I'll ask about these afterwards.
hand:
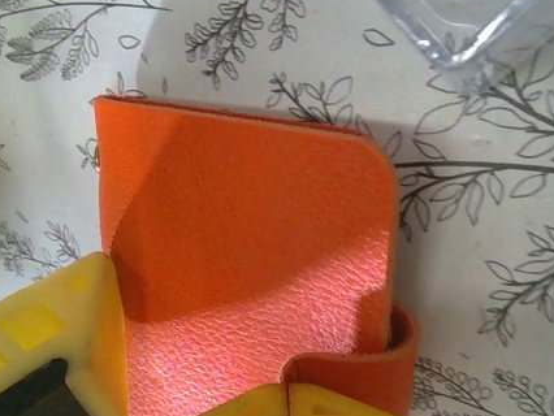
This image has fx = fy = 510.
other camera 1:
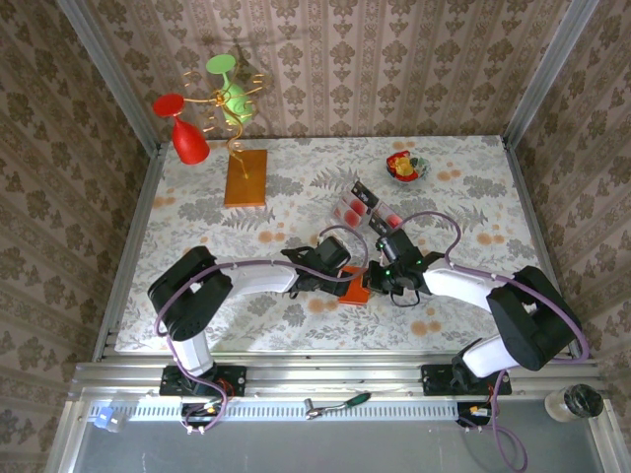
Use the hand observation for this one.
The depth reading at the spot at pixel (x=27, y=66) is 141 millimetres.
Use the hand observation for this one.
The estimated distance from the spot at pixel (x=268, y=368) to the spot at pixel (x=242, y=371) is 7 millimetres.
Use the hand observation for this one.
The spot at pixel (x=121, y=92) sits 124 millimetres from the camera.
